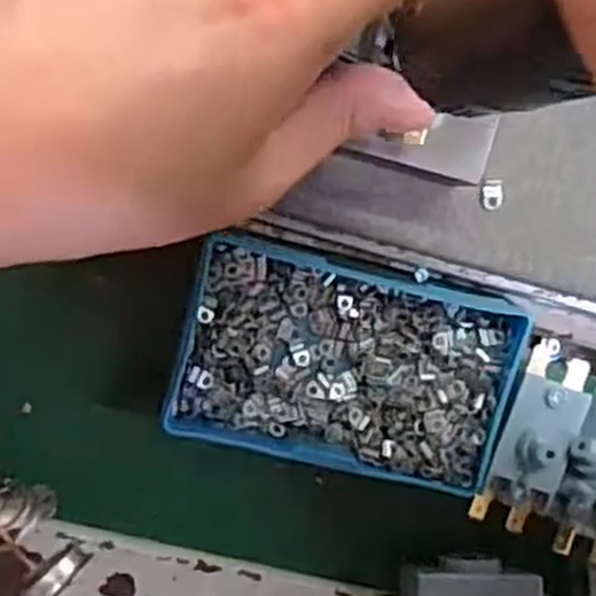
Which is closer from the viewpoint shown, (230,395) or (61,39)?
(61,39)

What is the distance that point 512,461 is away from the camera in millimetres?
315

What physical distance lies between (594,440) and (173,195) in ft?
0.639

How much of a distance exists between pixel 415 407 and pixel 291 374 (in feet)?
0.151

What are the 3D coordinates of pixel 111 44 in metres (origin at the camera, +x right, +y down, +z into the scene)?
(-0.037, -0.051, 0.179)

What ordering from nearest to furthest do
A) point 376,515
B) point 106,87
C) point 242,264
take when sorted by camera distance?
point 106,87, point 242,264, point 376,515

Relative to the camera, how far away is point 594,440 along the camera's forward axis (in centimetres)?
31.4

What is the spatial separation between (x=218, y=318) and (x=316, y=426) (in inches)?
2.14

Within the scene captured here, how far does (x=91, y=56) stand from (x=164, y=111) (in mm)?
18

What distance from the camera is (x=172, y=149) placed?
0.593 ft

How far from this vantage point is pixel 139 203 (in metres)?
0.188

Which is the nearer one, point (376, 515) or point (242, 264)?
point (242, 264)

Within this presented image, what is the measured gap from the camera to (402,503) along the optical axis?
1.132 ft

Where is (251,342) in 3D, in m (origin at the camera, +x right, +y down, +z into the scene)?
(-0.016, 0.016, 0.314)

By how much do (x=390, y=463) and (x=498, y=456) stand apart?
38 mm

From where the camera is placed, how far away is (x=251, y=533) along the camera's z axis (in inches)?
13.41

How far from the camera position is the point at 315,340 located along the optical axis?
0.320 metres

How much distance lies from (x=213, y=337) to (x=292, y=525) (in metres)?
0.084

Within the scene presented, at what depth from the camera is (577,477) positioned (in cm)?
31.7

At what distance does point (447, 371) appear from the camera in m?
0.317

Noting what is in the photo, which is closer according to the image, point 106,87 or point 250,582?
point 106,87

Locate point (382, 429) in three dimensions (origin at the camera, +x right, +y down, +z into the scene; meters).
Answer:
(0.030, 0.047, 0.320)

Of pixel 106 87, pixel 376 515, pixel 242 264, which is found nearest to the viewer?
pixel 106 87
